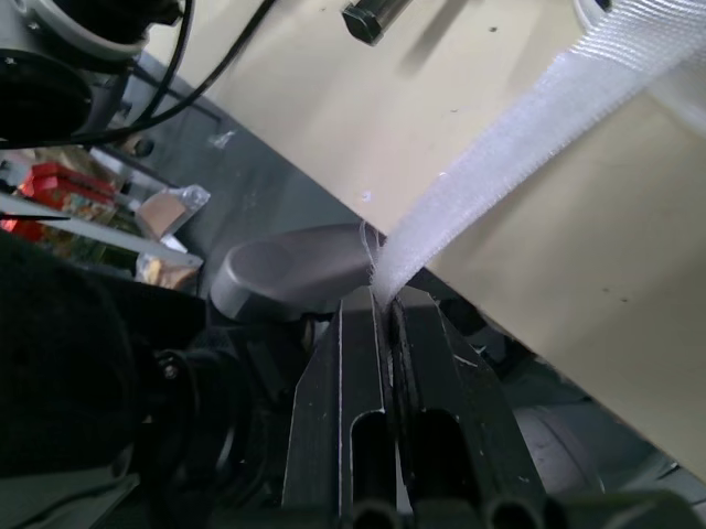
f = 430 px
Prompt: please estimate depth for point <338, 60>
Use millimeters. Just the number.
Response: 203

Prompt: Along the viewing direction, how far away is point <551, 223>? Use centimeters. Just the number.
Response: 12.4

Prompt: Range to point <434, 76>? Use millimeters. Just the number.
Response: 165

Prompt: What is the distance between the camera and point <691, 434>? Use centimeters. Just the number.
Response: 9.5

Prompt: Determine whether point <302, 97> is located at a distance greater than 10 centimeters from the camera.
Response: yes

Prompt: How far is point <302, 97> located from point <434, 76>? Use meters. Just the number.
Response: 0.073

